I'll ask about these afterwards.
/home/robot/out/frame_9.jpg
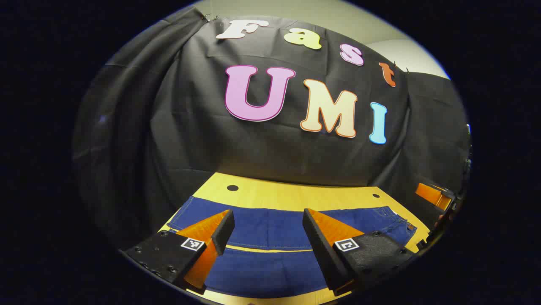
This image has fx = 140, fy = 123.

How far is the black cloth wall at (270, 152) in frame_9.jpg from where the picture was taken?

60.0 cm.

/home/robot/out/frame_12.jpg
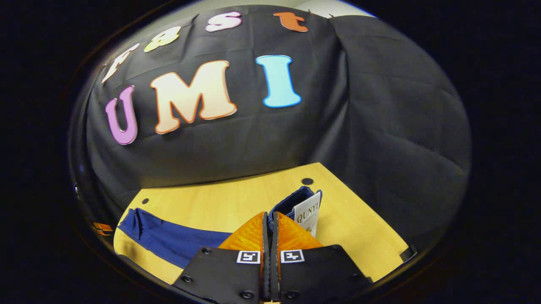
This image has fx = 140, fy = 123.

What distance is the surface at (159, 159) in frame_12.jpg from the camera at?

Roughly 48.0 cm.

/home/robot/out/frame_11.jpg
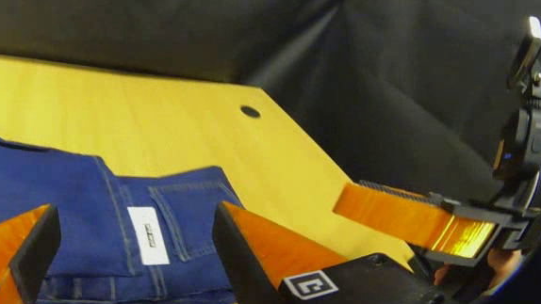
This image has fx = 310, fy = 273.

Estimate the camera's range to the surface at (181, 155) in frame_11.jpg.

47.4 cm from the camera.

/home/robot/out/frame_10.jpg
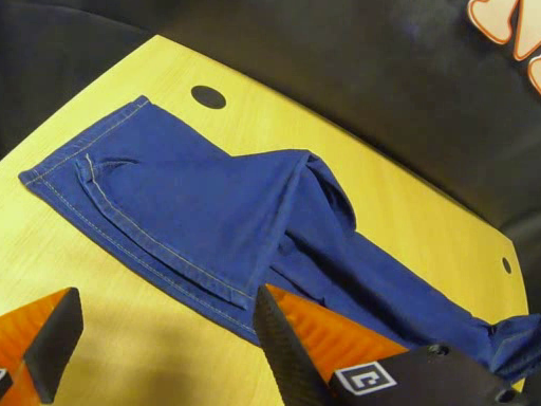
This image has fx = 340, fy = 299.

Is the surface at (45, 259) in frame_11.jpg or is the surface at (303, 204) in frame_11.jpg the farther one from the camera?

The surface at (303, 204) in frame_11.jpg is the farther one.

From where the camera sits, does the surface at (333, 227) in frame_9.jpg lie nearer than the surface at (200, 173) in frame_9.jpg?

yep

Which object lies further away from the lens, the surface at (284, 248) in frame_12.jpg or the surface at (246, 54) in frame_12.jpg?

Farther: the surface at (246, 54) in frame_12.jpg

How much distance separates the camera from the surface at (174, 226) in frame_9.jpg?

Depth: 22.1 cm.

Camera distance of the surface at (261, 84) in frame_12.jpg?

Depth: 48.0 cm.

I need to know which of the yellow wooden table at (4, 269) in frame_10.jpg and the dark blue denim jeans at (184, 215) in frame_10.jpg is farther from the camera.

The dark blue denim jeans are the more distant one.

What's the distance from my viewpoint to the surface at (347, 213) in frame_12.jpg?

Its depth is about 37.0 cm.

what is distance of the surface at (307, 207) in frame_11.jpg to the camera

Roughly 55.1 cm from the viewpoint.

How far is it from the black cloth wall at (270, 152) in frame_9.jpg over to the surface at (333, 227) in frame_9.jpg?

Somewhere around 52.4 cm.

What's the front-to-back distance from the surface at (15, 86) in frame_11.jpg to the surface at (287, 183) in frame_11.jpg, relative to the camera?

Roughly 21.9 cm farther from the camera.

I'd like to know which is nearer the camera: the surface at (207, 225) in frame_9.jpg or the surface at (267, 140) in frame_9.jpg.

I'd say the surface at (207, 225) in frame_9.jpg.

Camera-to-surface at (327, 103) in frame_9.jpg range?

Roughly 53.6 cm.

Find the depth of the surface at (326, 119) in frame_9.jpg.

The depth is 55.5 cm.

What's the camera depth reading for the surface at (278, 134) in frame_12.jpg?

59.9 cm, roughly.

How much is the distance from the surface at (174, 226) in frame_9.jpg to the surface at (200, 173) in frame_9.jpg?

The distance is about 42.6 cm.

